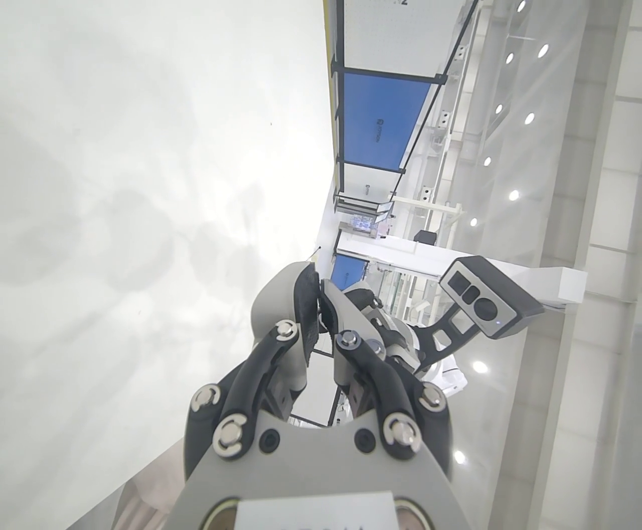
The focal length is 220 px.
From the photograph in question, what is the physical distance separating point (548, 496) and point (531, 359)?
130.4 centimetres

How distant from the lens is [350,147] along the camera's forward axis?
235.5cm

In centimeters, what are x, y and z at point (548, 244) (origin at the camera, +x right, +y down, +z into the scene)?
(301.4, -32.4, 285.3)

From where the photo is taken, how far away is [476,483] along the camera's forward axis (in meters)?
2.877

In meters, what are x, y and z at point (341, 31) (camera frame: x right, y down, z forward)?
(0.177, -1.525, 1.433)

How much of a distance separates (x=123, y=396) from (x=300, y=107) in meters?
0.381

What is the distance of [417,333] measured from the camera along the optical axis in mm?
242

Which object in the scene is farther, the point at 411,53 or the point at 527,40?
the point at 527,40

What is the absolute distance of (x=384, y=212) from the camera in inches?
130.29

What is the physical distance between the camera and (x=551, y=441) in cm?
227.0

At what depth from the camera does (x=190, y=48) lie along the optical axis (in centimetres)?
13.5

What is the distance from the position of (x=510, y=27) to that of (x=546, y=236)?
3850mm

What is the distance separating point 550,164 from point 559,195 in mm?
477

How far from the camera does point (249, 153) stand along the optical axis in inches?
9.12

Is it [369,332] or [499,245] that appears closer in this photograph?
[369,332]

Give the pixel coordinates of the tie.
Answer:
[315,253]

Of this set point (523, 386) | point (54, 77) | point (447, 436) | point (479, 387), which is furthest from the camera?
point (479, 387)

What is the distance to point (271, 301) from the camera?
0.108 meters
